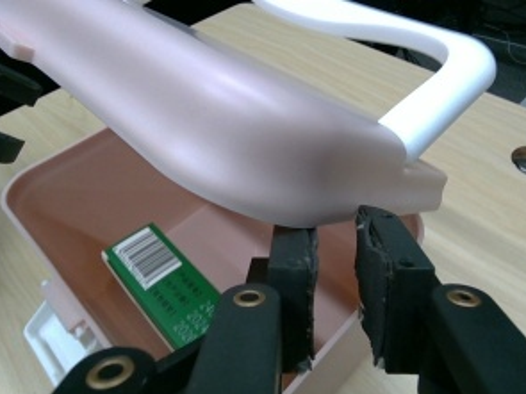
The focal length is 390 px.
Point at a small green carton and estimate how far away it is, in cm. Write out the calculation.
Location: (163, 286)
Edges: (138, 303), (190, 263)
Apparent size = √((190 - 138)² + (303 - 263)²) = 66 px
Actual size ≈ 2.8 cm
Depth = focal length × actual size / apparent size = 390 × 2.8 / 66 = 16.5 cm
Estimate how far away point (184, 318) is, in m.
0.163
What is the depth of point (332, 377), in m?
0.228
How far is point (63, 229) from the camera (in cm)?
27.7
